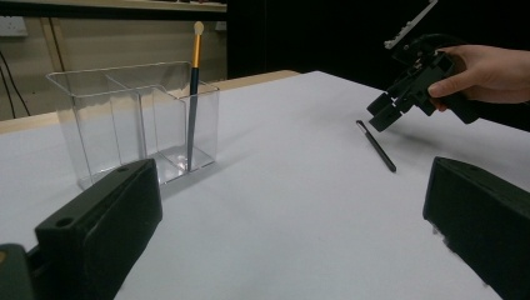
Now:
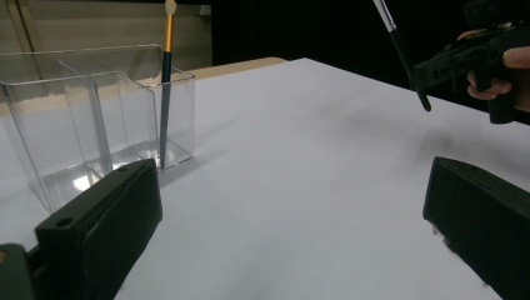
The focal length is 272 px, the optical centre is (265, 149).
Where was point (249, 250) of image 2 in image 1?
[266, 242]
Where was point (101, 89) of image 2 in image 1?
[143, 100]
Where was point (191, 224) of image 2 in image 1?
[215, 219]
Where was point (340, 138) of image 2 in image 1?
[351, 145]
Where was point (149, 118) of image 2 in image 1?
[179, 125]
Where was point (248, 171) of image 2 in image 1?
[264, 175]
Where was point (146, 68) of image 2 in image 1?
[175, 81]
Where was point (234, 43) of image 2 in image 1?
[248, 56]
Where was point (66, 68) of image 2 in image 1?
[113, 82]
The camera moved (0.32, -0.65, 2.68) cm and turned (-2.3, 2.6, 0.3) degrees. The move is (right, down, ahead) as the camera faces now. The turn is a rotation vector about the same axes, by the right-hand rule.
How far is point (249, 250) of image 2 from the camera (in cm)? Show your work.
In image 1: (266, 242)
Lens distortion: small
With the camera's turn undone = (266, 242) rotated by (2.3, -2.6, -0.3) degrees = (254, 230)
Parallax in y = 230 - 250 = -20 px
Pixels from centre = 230 - 149 = 81 px
Depth = (focal length * move down - pixels from centre * move ahead) / parallax = (272 * (-0.65) - 81 * 2.68) / (-20) = (-176.8 - 217.08) / (-20) = -393.88 / (-20) = 19.7 cm
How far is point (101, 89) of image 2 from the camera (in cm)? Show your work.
In image 1: (143, 100)
Lens distortion: small
With the camera's turn undone = (143, 100) rotated by (2.3, -2.6, -0.3) degrees = (126, 88)
Parallax in x = 126 - 101 = 25 px
Pixels from centre = 126 - 265 = -139 px
Depth = (focal length * move right - pixels from centre * move ahead) / parallax = (272 * 0.32 - (-139) * 2.68) / 25 = (87.04 - (-372.52)) / 25 = 459.56 / 25 = 18.4 cm
